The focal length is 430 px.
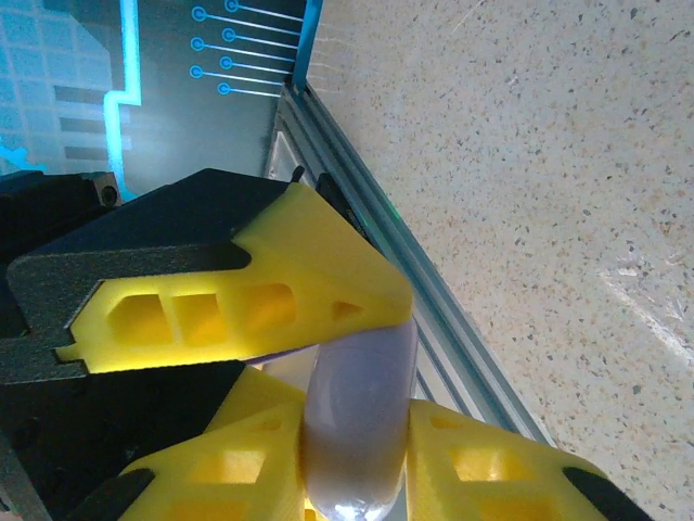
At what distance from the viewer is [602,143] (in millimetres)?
210

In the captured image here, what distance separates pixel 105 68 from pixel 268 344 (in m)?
0.606

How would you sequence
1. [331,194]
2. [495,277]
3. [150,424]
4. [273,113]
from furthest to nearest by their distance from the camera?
[273,113] → [331,194] → [495,277] → [150,424]

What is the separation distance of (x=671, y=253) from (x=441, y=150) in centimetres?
17.3

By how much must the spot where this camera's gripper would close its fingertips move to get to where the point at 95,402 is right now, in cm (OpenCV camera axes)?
(-6.7, 0.1, 1.7)

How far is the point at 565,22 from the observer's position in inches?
8.84

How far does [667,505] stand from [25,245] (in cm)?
26.3

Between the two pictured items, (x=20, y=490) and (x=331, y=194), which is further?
(x=331, y=194)

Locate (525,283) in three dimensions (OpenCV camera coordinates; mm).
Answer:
(107, 12, 257)

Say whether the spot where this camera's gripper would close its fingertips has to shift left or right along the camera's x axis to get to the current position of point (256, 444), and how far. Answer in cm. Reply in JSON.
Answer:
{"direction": "left", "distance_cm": 1.7}

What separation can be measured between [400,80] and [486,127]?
0.386 feet

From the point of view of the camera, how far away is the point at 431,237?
337 mm

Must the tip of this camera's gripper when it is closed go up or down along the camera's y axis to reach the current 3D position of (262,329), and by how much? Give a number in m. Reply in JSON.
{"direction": "up", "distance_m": 0.022}

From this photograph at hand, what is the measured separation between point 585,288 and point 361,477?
19.1cm

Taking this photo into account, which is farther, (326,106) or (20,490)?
(326,106)

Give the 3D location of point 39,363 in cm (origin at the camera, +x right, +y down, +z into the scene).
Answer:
(-5.7, 1.8, 7.7)

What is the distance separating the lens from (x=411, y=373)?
0.285ft

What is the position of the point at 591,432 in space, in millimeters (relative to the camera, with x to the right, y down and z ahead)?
(129, 89, 222)

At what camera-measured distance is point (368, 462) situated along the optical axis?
0.256 ft

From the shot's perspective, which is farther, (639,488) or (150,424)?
(639,488)

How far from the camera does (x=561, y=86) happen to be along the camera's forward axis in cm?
22.9

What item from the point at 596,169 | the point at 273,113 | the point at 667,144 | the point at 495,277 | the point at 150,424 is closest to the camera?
the point at 150,424

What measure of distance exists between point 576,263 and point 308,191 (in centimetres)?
18.0

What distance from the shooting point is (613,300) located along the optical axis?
0.686 ft

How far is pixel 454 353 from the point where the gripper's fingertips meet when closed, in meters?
0.242

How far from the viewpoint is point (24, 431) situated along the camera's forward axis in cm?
8.9

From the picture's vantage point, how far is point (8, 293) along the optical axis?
75mm
